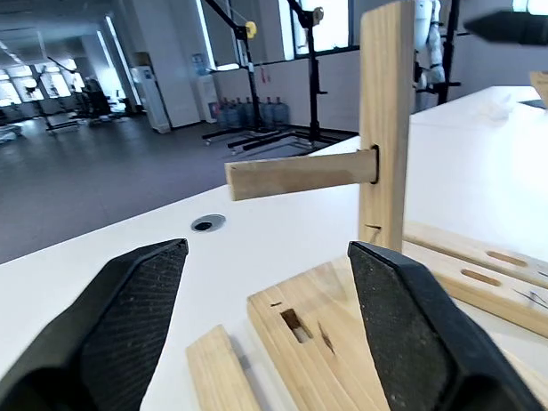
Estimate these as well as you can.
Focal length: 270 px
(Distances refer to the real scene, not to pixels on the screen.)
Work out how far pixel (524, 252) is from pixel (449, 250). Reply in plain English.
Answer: The estimated distance from pixel (449, 250) to pixel (524, 252) is 3.4 inches.
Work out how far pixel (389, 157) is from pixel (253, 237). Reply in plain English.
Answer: The estimated distance from pixel (253, 237) to pixel (389, 157) is 8.8 inches.
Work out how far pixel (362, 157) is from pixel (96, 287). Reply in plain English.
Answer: The estimated distance from pixel (96, 287) to pixel (362, 157) is 7.6 inches.
